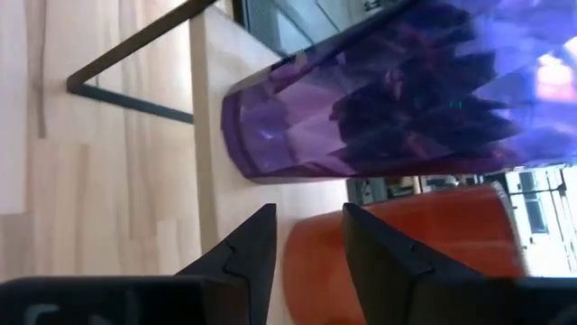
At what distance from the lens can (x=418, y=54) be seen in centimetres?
11.5

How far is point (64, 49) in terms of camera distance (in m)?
0.223

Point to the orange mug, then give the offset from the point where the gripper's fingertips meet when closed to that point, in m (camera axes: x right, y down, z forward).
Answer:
(453, 229), offset (0.070, 0.014, 0.032)

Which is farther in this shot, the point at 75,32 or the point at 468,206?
the point at 75,32

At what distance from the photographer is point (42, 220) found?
193 millimetres

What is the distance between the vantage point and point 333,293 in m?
0.166

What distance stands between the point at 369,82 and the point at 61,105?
221 mm

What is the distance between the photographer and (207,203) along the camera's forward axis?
0.474 feet

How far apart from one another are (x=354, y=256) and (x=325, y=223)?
0.312 ft

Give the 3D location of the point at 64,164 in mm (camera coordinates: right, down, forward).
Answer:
(-161, 1, 210)

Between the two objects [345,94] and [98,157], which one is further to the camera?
[98,157]

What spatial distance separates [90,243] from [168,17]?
6.72 inches

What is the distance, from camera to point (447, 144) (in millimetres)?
118

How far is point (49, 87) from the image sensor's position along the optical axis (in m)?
0.209

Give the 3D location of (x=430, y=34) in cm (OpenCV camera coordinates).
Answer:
(5.5, -5.0, 11.2)

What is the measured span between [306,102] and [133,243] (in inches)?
7.86

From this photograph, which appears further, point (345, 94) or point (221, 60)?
point (221, 60)

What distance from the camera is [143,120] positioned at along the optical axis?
274mm
